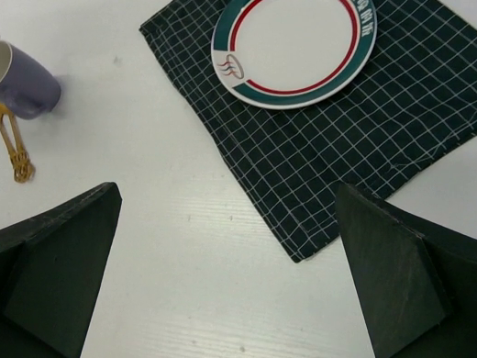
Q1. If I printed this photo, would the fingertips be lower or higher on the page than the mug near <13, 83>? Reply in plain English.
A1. The fingertips are lower in the photo.

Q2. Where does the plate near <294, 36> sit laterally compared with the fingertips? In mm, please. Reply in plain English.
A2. The horizontal offset in the image from the tool tip to the plate near <294, 36> is 84 mm right.

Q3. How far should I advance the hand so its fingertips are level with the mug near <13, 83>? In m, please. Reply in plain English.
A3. Measured along the approach axis, the fingertips are short of the mug near <13, 83> by 0.287 m.

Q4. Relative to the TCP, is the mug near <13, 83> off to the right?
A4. Nope

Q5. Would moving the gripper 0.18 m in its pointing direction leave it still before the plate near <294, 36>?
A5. Yep

